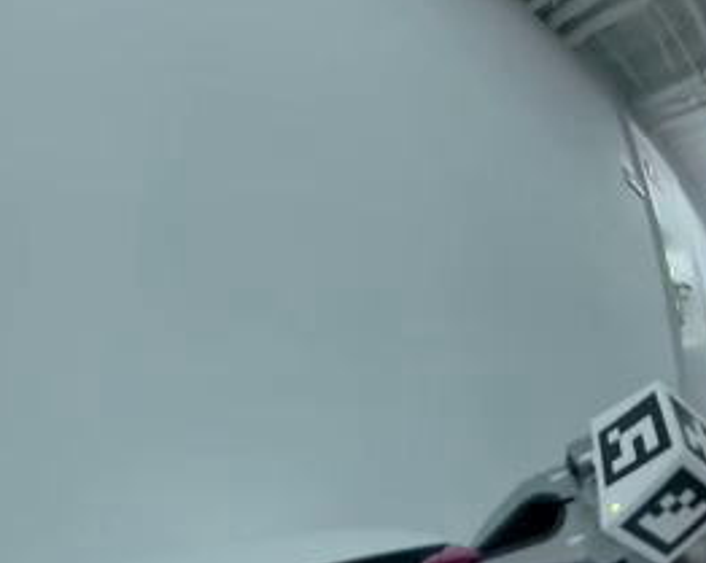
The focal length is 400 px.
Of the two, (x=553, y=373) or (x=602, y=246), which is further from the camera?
(x=602, y=246)

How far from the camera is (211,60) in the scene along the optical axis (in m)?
0.672

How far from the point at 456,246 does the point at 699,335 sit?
2.264 m

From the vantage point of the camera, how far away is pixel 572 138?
60.27 inches

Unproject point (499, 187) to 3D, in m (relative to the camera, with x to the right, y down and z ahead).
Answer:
(0.364, -0.250, 1.031)

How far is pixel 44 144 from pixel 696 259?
353.7 centimetres

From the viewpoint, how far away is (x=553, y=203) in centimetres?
120.6

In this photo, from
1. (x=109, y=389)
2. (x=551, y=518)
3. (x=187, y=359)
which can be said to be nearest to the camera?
(x=551, y=518)

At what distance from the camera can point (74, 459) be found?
361 mm

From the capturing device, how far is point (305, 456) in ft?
1.651

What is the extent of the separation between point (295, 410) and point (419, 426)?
22.4 cm

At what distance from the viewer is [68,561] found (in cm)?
31.0

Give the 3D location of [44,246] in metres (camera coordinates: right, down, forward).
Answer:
(-0.358, -0.062, 0.433)

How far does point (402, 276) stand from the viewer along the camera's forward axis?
2.379 ft

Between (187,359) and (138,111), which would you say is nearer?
(187,359)

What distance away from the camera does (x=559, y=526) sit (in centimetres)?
22.7

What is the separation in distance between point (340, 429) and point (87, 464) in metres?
0.331

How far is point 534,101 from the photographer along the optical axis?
1.414 meters

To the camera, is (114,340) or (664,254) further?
(664,254)

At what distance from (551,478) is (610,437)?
0.073m

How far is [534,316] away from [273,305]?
0.662 metres

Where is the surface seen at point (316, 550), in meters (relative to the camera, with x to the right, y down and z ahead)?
(-0.037, 0.247, 0.320)

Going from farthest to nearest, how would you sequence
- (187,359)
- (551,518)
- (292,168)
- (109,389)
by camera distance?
(292,168) > (187,359) > (109,389) > (551,518)
